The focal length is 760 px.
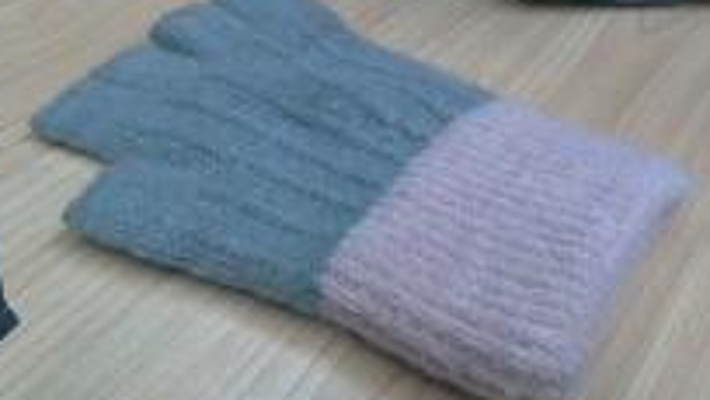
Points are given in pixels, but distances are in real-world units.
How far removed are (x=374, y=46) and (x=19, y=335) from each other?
0.129 meters

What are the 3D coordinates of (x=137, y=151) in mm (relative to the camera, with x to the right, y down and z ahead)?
(-57, -13, 194)

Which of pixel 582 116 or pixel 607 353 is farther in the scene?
pixel 582 116

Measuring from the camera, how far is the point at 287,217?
6.64 inches

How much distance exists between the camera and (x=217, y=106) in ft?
0.662

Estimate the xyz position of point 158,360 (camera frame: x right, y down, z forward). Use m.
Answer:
(-0.040, 0.032, 0.153)

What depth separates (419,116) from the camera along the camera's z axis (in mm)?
194

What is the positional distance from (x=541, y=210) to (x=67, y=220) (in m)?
0.107

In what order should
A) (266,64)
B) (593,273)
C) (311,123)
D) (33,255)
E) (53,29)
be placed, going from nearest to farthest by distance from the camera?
(593,273) < (33,255) < (311,123) < (266,64) < (53,29)

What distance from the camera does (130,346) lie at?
0.155 meters

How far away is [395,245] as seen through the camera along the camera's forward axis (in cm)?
15.9

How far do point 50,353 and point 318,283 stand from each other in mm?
57

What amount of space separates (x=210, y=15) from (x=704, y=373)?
0.165 m

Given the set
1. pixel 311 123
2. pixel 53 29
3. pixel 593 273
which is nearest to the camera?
pixel 593 273

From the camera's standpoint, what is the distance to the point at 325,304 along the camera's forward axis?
157 mm

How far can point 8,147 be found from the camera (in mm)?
202

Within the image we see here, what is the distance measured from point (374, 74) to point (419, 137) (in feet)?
0.113

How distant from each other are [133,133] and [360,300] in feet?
0.269

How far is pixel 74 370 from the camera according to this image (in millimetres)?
151

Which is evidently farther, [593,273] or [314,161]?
[314,161]

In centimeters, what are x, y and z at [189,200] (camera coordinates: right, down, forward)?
(-3.9, 0.0, 17.6)

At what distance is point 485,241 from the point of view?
0.158 m

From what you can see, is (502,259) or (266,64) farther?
(266,64)
